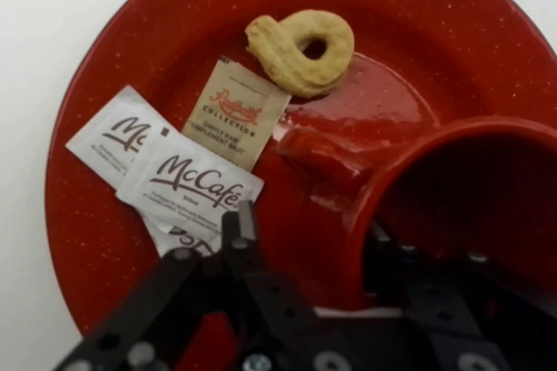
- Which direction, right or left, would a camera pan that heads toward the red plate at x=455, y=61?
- right
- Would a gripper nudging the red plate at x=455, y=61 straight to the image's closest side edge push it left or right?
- right
